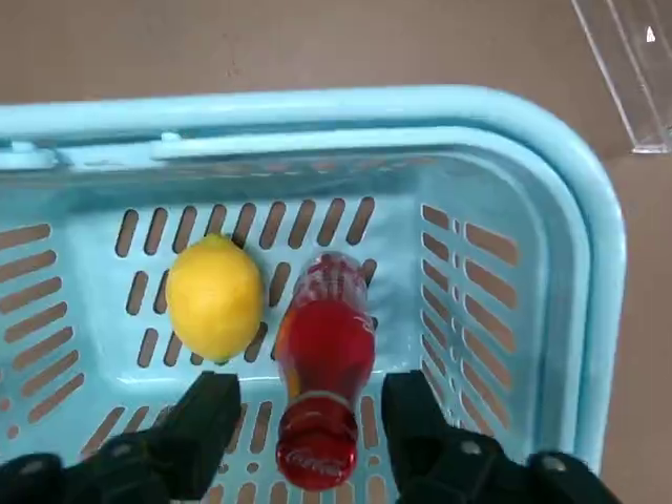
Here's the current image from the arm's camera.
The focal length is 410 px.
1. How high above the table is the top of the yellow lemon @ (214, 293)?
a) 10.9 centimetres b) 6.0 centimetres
b)
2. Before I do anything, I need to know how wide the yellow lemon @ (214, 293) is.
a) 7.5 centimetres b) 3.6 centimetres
a)
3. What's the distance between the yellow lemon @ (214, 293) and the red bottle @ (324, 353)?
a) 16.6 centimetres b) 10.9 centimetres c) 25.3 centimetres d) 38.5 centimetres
b)
